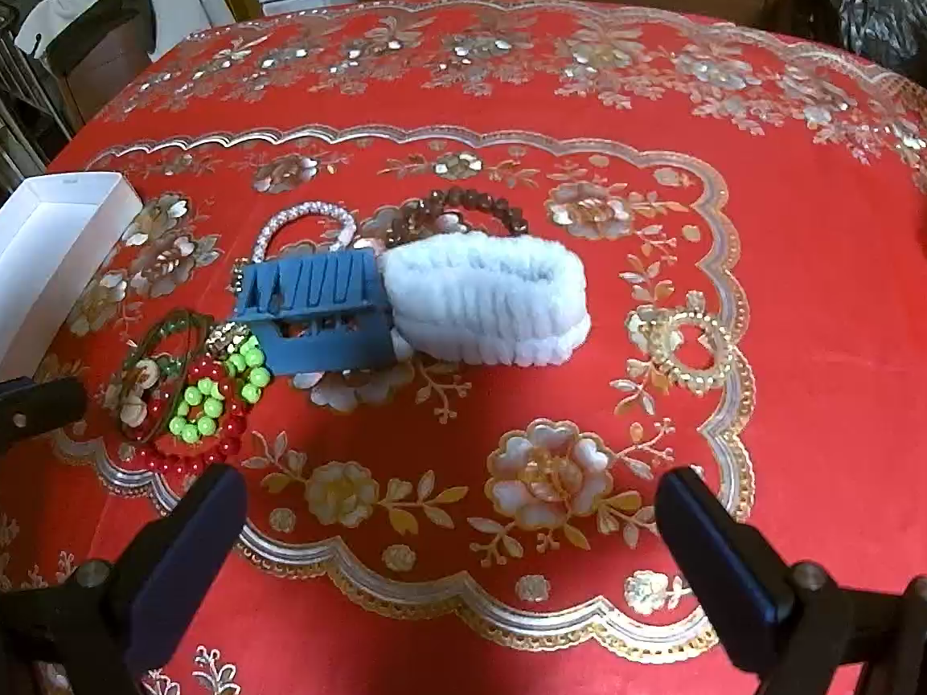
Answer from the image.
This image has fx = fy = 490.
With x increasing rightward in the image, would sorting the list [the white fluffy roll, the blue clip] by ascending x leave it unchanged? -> no
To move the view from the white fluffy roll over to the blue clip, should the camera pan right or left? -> left
